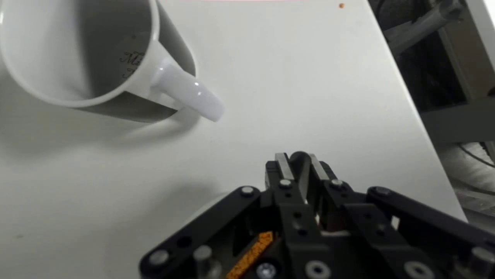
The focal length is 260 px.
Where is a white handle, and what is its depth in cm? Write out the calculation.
Pixel: (172, 81)
Opposite edges: (181, 102), (198, 80)
Span in pixels = √((198 − 181)² + (102 − 80)²) = 28 px
Physical span ≈ 1.7 cm
Depth = focal length × physical span / span in pixels = 260 × 1.7 / 28 = 15.8 cm
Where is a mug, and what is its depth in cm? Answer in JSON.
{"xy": [91, 50], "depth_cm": 20.5}
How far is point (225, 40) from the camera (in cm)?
23.8
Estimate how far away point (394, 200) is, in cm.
11.3
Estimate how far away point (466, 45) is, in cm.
62.6
